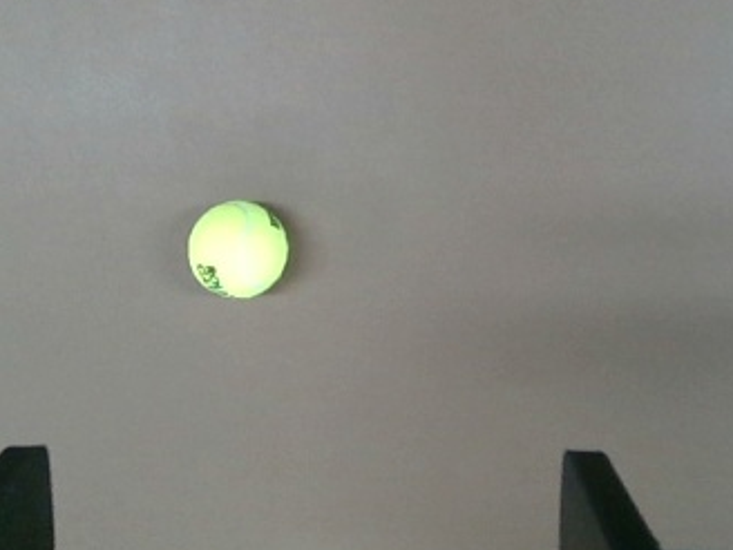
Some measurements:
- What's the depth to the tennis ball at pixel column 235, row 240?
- 23.0 inches
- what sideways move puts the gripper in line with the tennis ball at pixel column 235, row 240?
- 2.9 inches left
